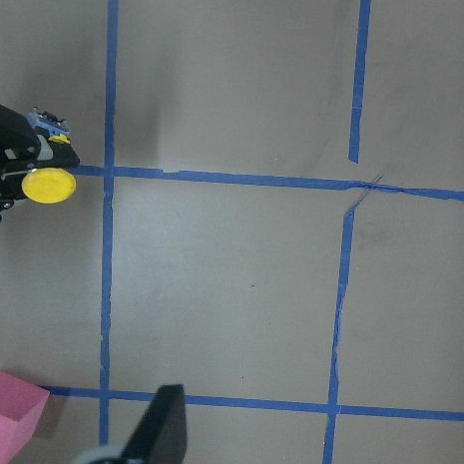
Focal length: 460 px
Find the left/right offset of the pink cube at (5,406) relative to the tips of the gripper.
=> Left by 28.8 cm
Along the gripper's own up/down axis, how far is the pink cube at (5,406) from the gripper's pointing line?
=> Down by 14.6 cm
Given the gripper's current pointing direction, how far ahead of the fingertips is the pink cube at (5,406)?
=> 26.9 cm
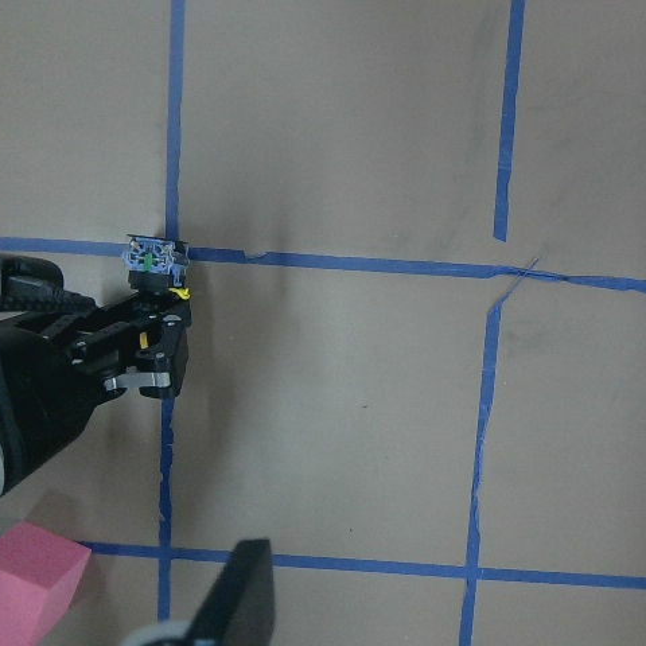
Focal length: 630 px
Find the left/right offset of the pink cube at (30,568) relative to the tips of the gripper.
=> Left by 28.9 cm
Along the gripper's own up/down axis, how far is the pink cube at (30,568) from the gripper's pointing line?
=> Down by 14.7 cm
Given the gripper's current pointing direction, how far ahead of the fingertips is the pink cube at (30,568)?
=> 27.0 cm
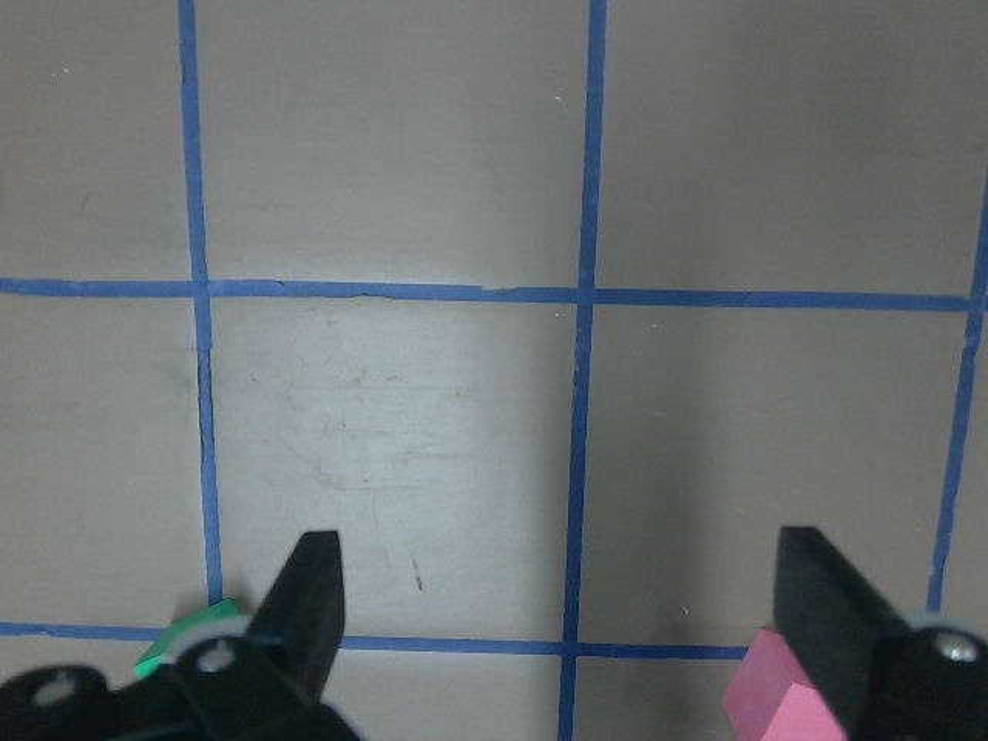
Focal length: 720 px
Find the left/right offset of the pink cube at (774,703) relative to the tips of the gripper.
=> Right by 14.4 cm
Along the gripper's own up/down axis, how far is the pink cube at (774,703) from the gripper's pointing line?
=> Down by 21.6 cm
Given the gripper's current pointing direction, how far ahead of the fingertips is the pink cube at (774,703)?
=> 23.8 cm
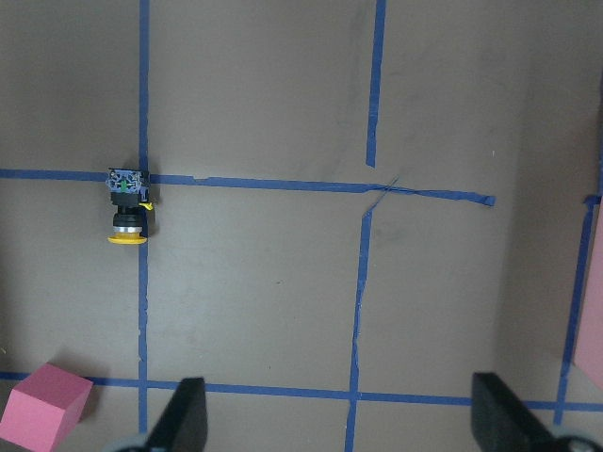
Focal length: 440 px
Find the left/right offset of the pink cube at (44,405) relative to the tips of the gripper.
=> Left by 28.0 cm
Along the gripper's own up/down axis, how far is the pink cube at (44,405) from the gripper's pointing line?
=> Down by 15.4 cm
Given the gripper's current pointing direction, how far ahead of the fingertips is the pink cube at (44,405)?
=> 26.9 cm
